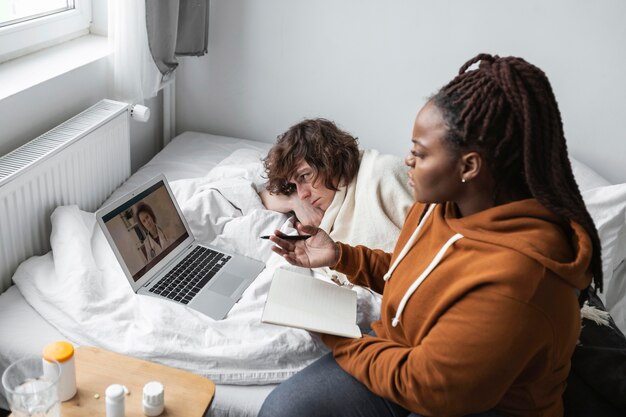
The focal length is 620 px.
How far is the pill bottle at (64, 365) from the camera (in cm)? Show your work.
Edges: (58, 340), (62, 402)
Actual size ≈ 10.4 cm
Apparent size = sqrt((62 - 58)^2 + (402 - 340)^2) = 62 px
Depth = focal length * actual size / apparent size = 620 * 10.4 / 62 = 104.0 cm
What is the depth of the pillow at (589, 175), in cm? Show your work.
Edges: (570, 156), (609, 185)
Actual size ≈ 15.4 cm
Apparent size = sqrt((609 - 570)^2 + (185 - 156)^2) = 49 px
Depth = focal length * actual size / apparent size = 620 * 15.4 / 49 = 194.9 cm
